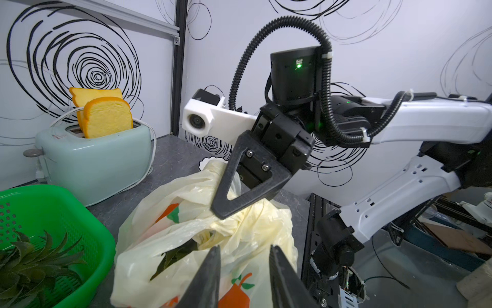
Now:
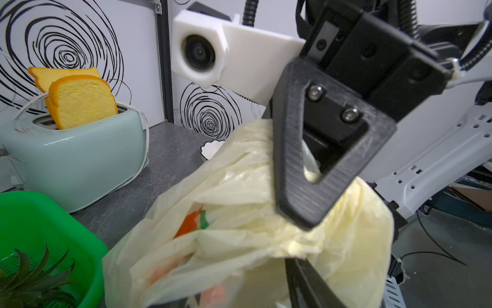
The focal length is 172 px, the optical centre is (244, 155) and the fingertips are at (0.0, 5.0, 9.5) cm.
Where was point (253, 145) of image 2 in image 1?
[212, 175]
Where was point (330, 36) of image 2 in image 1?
[264, 123]
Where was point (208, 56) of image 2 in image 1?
[202, 123]
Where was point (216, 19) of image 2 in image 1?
[208, 104]
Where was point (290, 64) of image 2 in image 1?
[240, 136]
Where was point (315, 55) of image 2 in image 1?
[259, 129]
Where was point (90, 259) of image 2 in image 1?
[99, 245]
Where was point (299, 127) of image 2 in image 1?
[233, 172]
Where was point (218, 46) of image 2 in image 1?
[206, 121]
